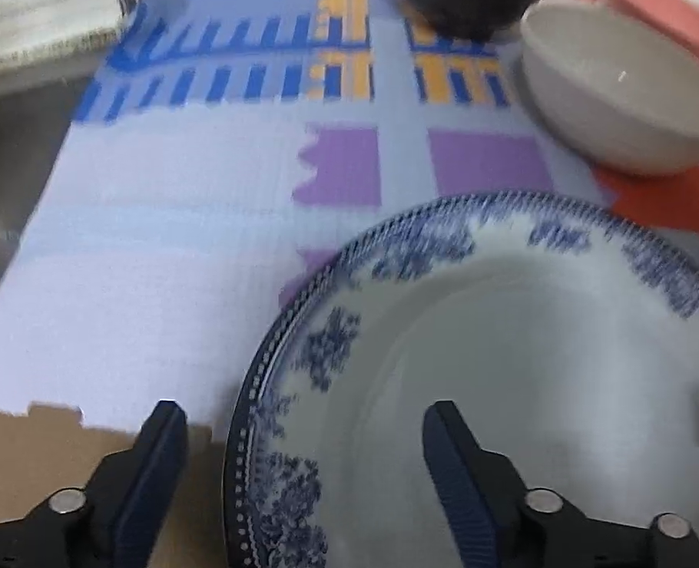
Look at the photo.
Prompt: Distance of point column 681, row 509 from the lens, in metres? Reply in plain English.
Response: The camera sees point column 681, row 509 at a depth of 0.127 metres.

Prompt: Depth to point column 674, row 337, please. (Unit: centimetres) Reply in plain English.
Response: Measured from the camera, point column 674, row 337 is 16.0 centimetres away.

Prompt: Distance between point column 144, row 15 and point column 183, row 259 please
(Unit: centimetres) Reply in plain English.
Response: Going straight from point column 144, row 15 to point column 183, row 259 covers 23.1 centimetres.

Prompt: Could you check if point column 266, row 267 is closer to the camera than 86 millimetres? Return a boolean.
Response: false

